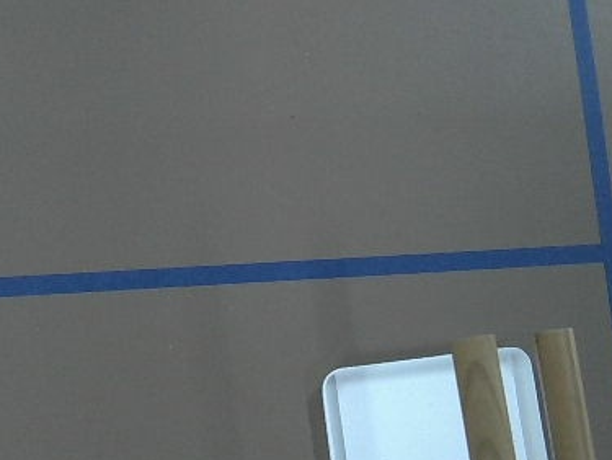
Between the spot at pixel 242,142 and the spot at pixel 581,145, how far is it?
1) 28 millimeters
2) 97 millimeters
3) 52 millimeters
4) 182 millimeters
4
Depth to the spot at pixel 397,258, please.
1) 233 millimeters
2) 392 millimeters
2
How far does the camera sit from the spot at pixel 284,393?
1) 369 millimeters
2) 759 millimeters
1
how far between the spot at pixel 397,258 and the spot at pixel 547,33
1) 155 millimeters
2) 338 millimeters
1
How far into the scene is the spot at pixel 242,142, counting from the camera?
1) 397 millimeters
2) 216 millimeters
1
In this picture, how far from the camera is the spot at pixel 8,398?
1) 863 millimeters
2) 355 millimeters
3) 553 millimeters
2
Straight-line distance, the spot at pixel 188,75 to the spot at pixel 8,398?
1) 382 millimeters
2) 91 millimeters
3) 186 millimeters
3
